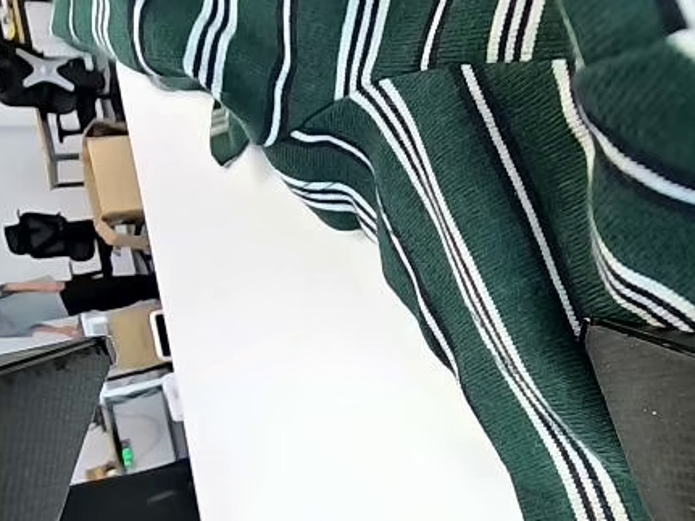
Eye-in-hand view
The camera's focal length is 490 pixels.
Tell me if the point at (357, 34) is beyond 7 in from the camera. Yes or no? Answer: No.
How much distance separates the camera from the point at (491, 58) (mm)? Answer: 102 mm.
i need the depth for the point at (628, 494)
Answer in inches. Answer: 3.4 in.
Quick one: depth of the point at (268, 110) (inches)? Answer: 6.5 in.
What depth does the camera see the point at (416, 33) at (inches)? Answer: 4.5 in.
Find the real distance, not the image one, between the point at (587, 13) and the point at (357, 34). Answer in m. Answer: 0.063 m.
